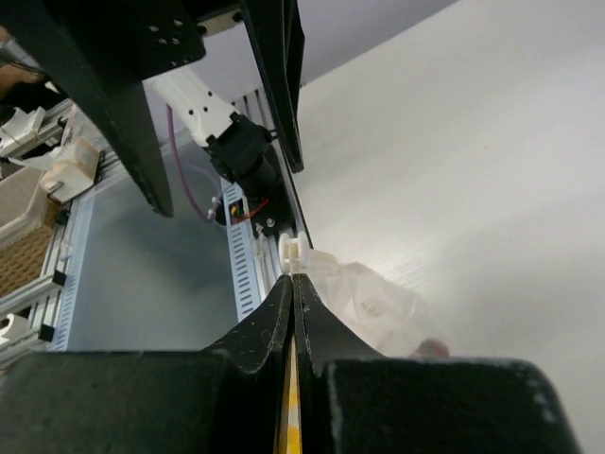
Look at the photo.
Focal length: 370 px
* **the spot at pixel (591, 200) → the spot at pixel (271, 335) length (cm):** 46.4
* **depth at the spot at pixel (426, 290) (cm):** 43.5
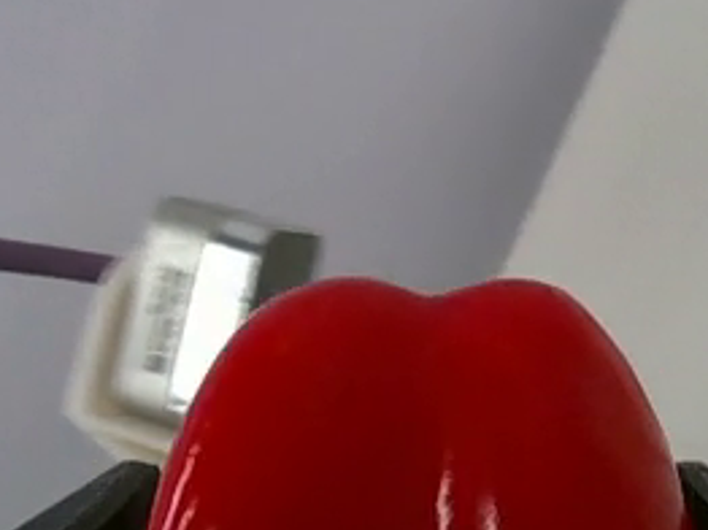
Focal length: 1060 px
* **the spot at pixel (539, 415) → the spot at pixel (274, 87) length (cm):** 63.9
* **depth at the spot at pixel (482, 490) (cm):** 10.3
